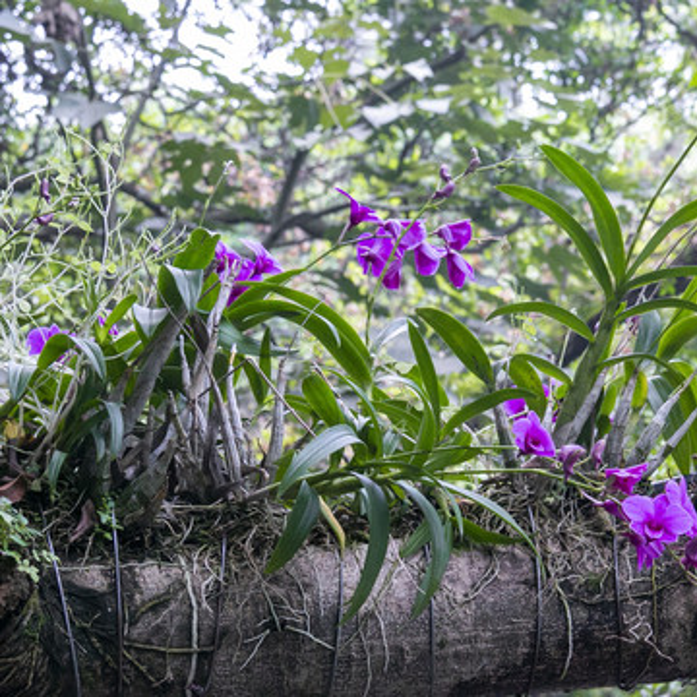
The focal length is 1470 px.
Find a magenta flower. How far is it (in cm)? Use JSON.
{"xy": [657, 517], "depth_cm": 117.1}
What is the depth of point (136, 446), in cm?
114.9
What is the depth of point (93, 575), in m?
1.078
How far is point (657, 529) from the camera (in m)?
1.171
